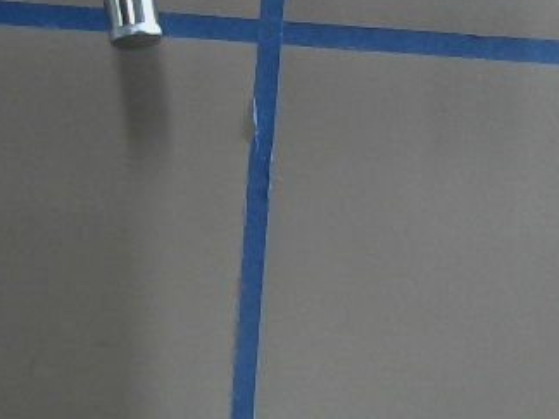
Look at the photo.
The spot at pixel (489, 376) lies at roughly 34.7 cm from the camera.
The estimated depth of the spot at pixel (330, 249) from the camera is 34.3 cm.
Measured from the camera, the spot at pixel (332, 119) is 34.0 cm away.
